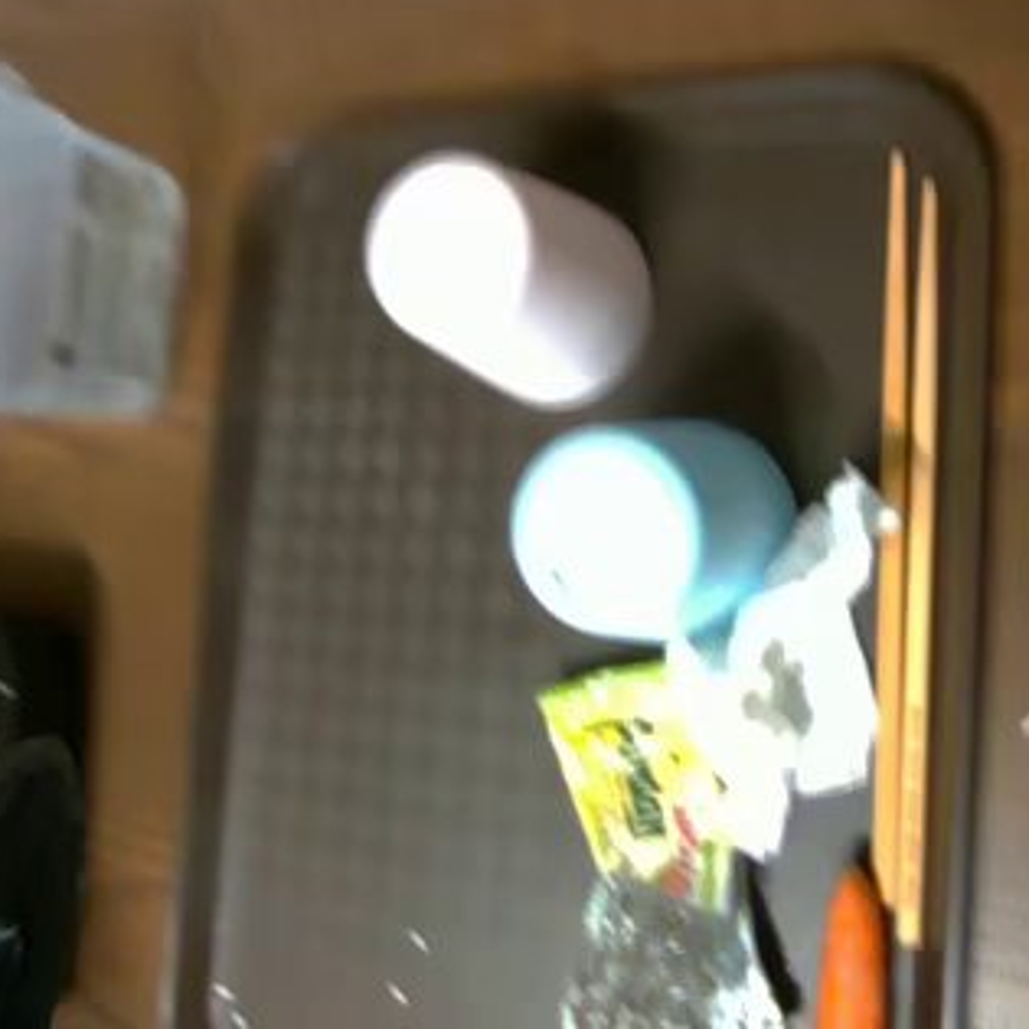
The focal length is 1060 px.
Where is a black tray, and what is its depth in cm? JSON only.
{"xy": [387, 880], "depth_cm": 40.0}
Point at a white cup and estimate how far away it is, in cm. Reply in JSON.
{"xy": [511, 279], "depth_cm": 31.3}
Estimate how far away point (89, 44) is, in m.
0.51
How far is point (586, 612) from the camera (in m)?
0.29
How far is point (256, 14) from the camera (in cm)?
47.2
